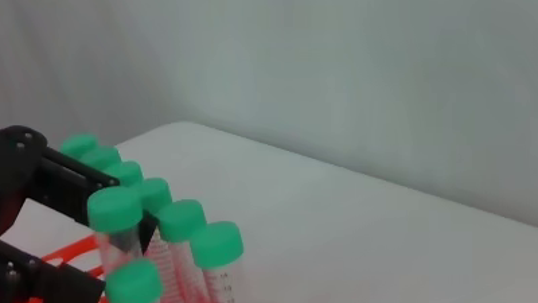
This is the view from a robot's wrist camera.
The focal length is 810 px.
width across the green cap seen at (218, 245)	20 mm
